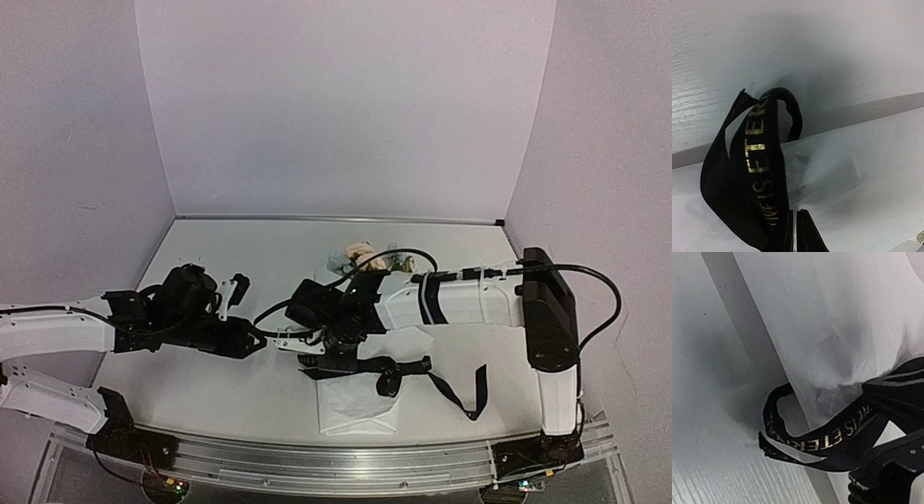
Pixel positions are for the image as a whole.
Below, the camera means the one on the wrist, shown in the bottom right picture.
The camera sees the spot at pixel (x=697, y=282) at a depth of 23 cm.
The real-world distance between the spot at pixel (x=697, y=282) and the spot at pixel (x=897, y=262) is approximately 19 cm.
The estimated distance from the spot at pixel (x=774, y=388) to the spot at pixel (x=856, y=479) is 15 cm.
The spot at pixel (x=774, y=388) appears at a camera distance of 25 cm.
